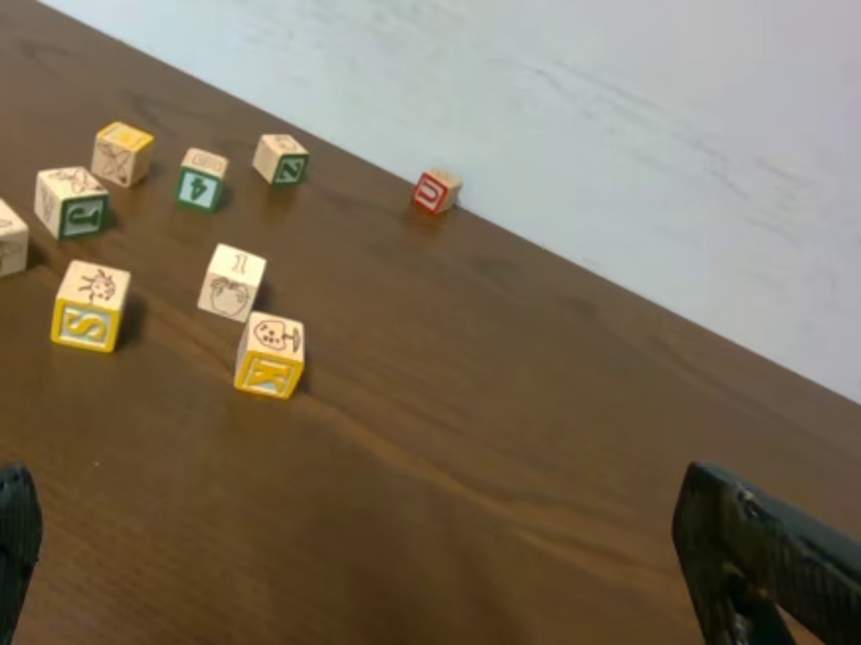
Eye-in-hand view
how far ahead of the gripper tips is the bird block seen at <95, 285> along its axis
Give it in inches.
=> 8.3 in
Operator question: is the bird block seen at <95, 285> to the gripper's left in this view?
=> yes
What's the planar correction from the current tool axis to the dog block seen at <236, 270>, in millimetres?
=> 64 mm left, then 72 mm down
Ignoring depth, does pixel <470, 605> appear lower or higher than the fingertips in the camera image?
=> lower
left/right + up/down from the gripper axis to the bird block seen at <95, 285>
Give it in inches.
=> 4.9 in left, then 2.3 in down
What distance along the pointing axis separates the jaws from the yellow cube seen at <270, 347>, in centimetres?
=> 21.1 cm
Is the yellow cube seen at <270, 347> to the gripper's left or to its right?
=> left
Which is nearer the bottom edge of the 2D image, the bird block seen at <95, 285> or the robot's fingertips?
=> the robot's fingertips
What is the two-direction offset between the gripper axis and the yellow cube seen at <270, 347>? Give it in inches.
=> 1.6 in left, then 3.6 in down
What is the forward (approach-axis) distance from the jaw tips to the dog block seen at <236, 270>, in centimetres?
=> 26.3 cm
